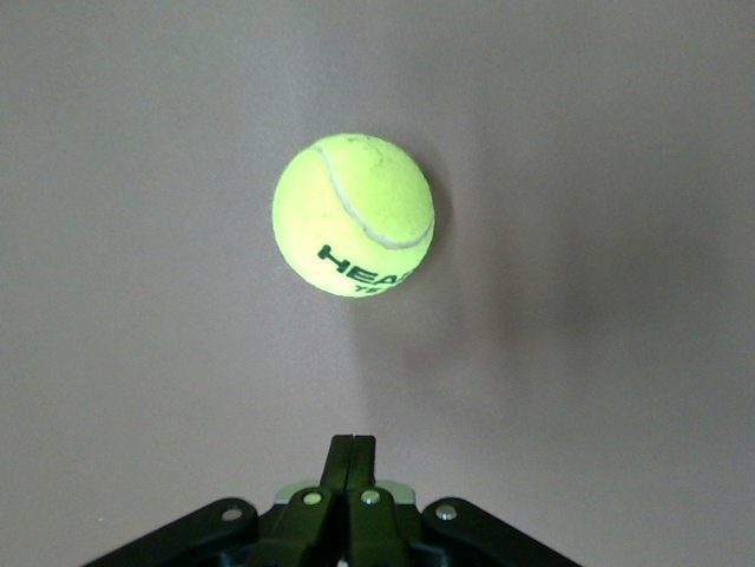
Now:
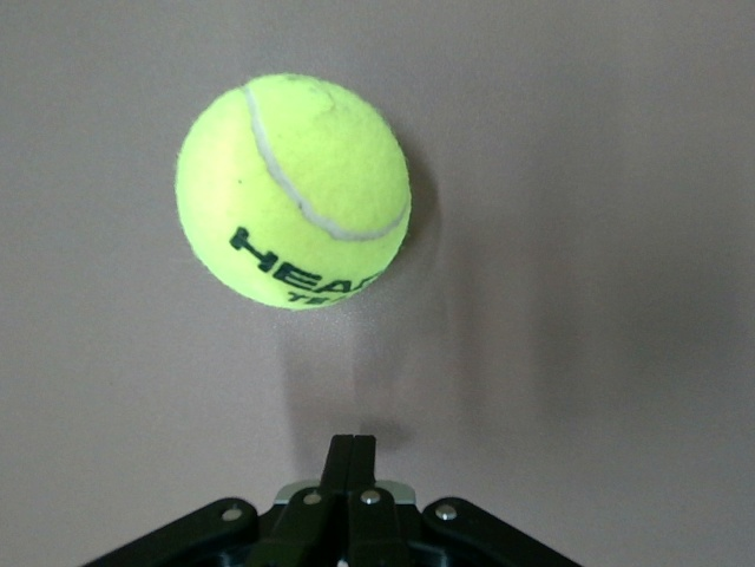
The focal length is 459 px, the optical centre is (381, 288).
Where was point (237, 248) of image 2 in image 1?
[323, 258]
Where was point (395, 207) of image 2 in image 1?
[425, 223]
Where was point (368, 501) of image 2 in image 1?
on the gripper
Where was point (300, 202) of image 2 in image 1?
[364, 227]
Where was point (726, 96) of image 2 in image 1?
[663, 123]
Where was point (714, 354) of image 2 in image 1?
[665, 315]
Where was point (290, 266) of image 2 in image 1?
[358, 268]
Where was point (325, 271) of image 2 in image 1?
[380, 270]
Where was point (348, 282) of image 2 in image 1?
[395, 276]
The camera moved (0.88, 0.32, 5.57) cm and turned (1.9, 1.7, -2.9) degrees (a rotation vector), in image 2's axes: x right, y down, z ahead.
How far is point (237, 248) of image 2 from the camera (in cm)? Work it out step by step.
Match in image 1: (323, 258)
Lens distortion: small
Without the rotation = (323, 258) rotated by (-1.9, -1.7, 2.9) degrees = (310, 270)
Shift in x = 310 − 237 = 73 px
Pixels from centre = 310 − 381 = -71 px
Depth = (focal length × move right − pixels from centre × move ahead) ÷ shift = (459 × 0.88 − (-71) × 5.57) ÷ 73 = (403.92 − (-395.47)) ÷ 73 = 799.39 ÷ 73 = 11.0 cm
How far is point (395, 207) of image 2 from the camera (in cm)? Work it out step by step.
Match in image 1: (425, 223)
Lens distortion: small
Without the rotation = (425, 223) rotated by (-1.9, -1.7, 2.9) degrees = (414, 241)
Shift in y = 241 − 207 = 34 px
Pixels from centre = 241 − 288 = -47 px
Depth = (focal length × move down − pixels from centre × move ahead) ÷ shift = (459 × 0.32 − (-47) × 5.57) ÷ 34 = (146.88 − (-261.79)) ÷ 34 = 408.67 ÷ 34 = 12.0 cm
